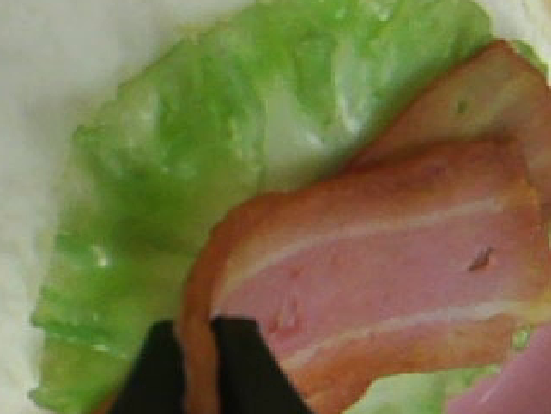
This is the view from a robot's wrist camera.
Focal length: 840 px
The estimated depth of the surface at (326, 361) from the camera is fifteen centimetres.
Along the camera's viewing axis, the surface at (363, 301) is fifteen centimetres out.
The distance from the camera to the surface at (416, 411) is nineteen centimetres.
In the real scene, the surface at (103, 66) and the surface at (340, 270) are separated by five centimetres, point to point.
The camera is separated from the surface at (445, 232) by fifteen centimetres.
